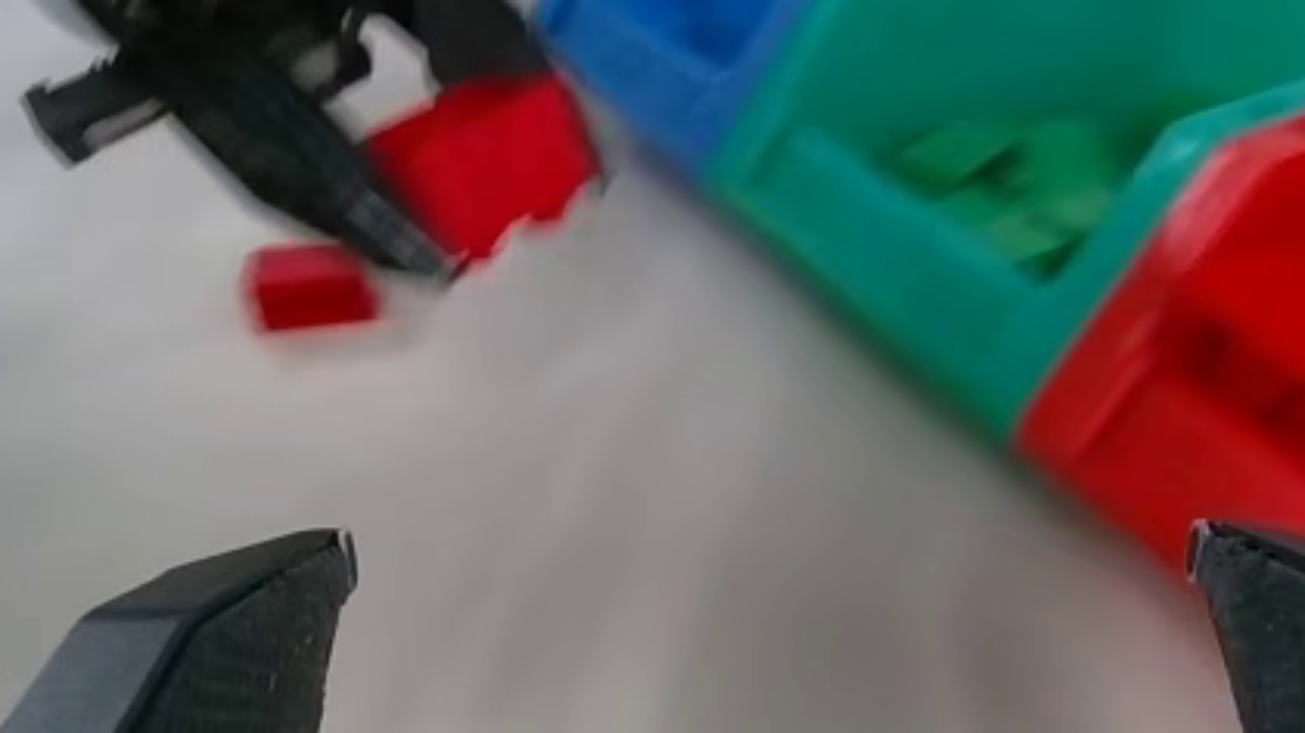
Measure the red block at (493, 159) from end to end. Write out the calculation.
Real size ≈ 3.4 cm
Edge pixels: (414, 208), (576, 109)
Apparent size = √((576 − 414)² + (208 − 109)²) = 190 px
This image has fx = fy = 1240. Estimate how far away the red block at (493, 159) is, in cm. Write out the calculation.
Distance = focal length × real size / apparent size = 1240 × 3.4 / 190 = 22.2 cm
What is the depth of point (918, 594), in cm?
25.1
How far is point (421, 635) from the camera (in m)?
0.249
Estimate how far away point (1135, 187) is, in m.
0.227
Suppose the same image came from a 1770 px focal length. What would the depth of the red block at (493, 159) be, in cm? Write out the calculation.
Distance = focal length × real size / apparent size = 1770 × 3.4 / 190 = 31.7 cm
